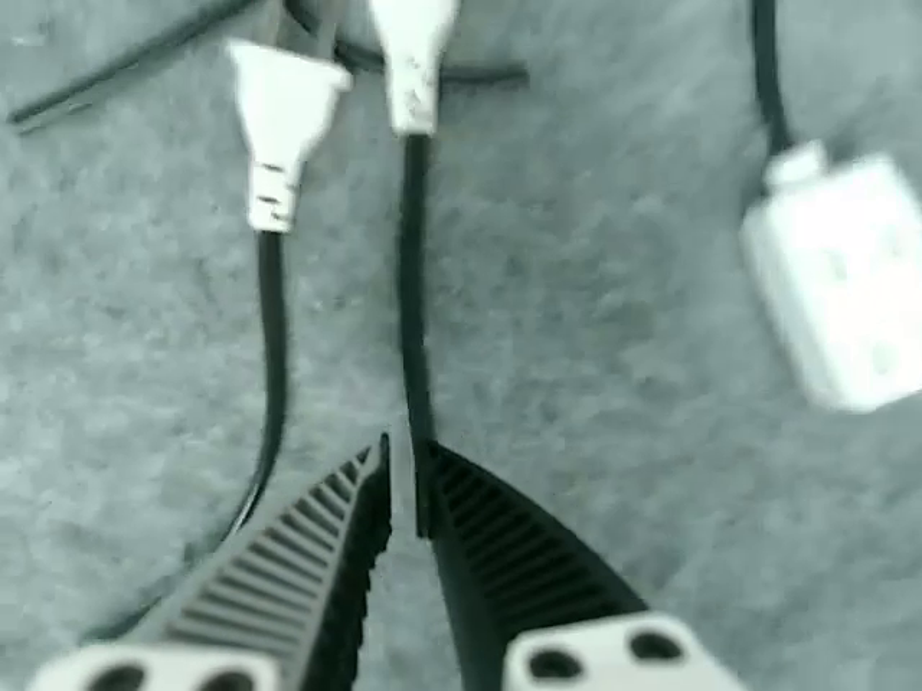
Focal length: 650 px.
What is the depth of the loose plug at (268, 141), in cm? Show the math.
Physical span ≈ 3.2 cm
Endpoints: (248, 221), (292, 52)
Span in the image = √((292 − 248)² + (221 − 52)²) = 175 px
Depth = focal length × physical span ÷ span in the image = 650 × 3.2 ÷ 175 = 11.9 cm
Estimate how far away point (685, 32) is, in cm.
12.0
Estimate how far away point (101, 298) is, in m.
0.132
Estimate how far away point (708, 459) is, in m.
0.138
